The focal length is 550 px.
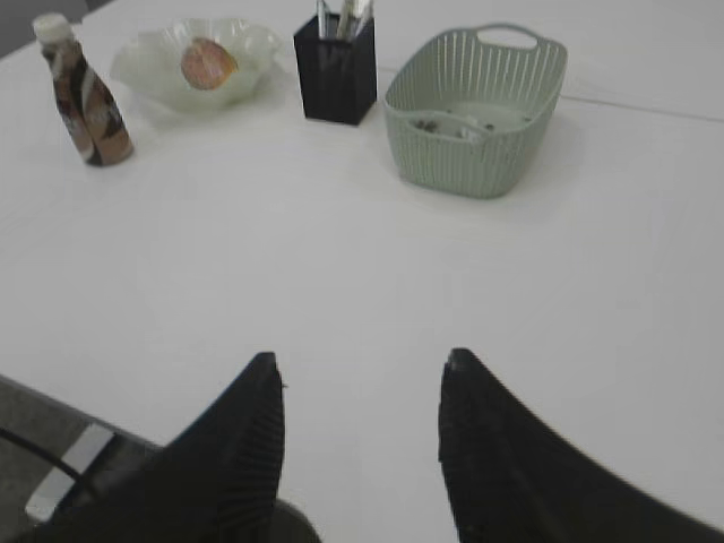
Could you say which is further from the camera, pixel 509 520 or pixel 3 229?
pixel 3 229

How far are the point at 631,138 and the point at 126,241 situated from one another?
0.54 m

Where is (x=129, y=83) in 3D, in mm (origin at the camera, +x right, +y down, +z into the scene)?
(-298, -212, 710)

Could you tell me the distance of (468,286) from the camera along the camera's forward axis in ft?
1.56

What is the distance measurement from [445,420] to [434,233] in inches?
16.43

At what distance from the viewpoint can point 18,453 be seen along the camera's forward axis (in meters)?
1.28

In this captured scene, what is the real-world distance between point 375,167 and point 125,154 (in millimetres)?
289

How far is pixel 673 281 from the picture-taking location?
465 millimetres

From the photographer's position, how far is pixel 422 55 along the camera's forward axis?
614 millimetres

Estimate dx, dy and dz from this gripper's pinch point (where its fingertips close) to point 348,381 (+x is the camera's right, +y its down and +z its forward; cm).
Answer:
(-1.0, 7.3, 29.4)

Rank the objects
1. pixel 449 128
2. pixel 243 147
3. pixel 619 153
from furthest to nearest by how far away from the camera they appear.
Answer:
pixel 243 147 > pixel 619 153 > pixel 449 128

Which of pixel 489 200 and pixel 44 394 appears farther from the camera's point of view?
pixel 489 200

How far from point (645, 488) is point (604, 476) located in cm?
33.2

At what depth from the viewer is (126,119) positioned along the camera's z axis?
70.9 centimetres

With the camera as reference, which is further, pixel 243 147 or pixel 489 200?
pixel 243 147

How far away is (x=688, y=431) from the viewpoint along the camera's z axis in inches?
14.67

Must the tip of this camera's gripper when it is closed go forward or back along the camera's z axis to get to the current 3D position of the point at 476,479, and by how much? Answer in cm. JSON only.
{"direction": "back", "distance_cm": 2.9}

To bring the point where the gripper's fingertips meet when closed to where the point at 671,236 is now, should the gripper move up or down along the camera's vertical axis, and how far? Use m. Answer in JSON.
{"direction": "up", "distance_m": 0.037}

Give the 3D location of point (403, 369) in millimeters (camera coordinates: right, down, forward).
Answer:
(30, 90, 420)

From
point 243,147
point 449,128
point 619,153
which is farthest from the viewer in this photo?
point 243,147

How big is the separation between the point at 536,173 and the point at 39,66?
2.427 ft

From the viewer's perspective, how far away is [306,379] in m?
0.42

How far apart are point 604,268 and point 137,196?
46.8 cm

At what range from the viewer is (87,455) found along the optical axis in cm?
123.6

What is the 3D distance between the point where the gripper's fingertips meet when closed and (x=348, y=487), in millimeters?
272

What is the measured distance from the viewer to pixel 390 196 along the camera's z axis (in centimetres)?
56.9

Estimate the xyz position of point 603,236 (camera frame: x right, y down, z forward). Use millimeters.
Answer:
(218, -12, 508)
